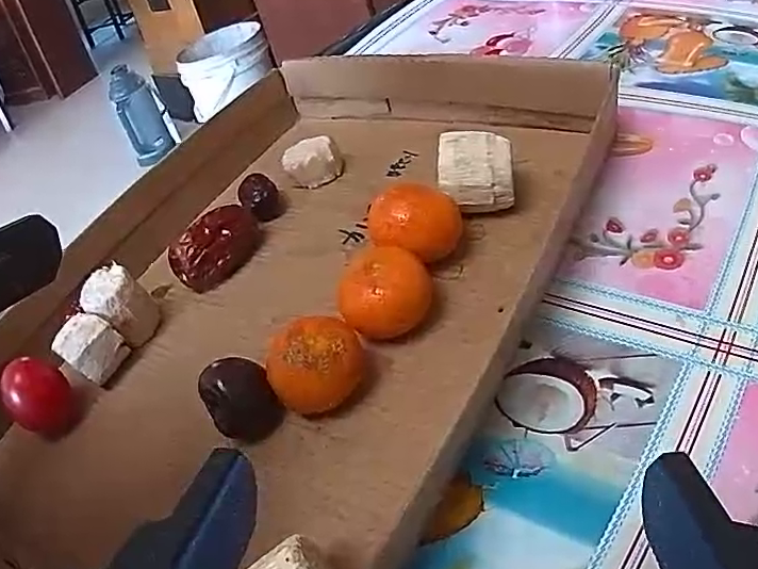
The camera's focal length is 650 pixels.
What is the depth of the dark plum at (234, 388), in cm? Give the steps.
True size ≈ 3.0 cm
Opposite edges: (220, 359), (260, 440)
Size in pixels = sqrt((260 - 220)^2 + (440 - 359)^2) = 90 px
Depth = focal length * true size / size in pixels = 650 * 3.0 / 90 = 21.7 cm
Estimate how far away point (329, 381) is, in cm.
19.8
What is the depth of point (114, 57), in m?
3.40
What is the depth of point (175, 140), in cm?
229.8
